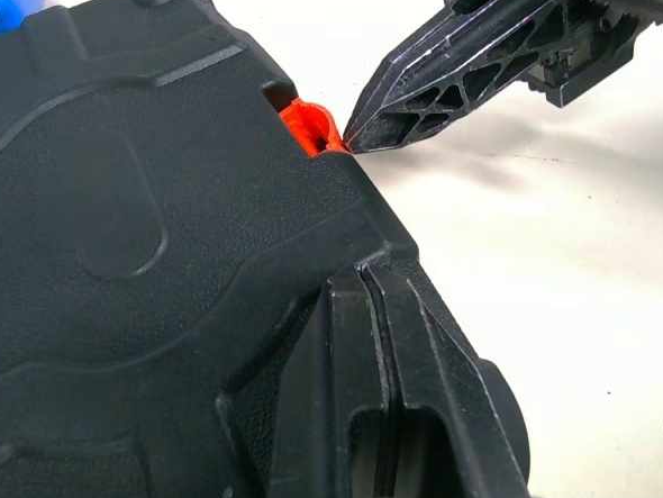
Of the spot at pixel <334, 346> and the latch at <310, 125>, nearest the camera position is the spot at pixel <334, 346>.
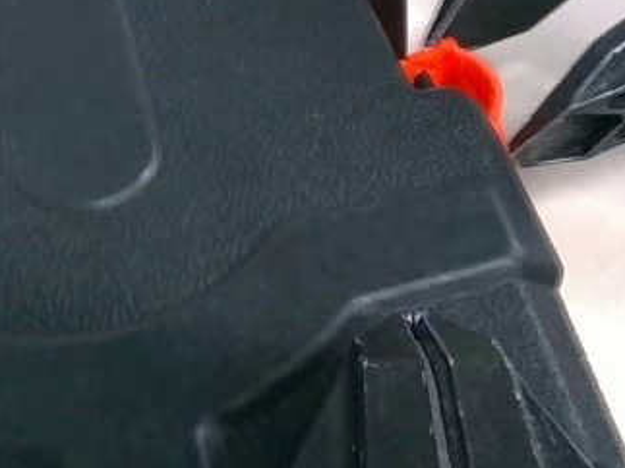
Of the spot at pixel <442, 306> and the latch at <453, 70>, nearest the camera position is the spot at pixel <442, 306>.
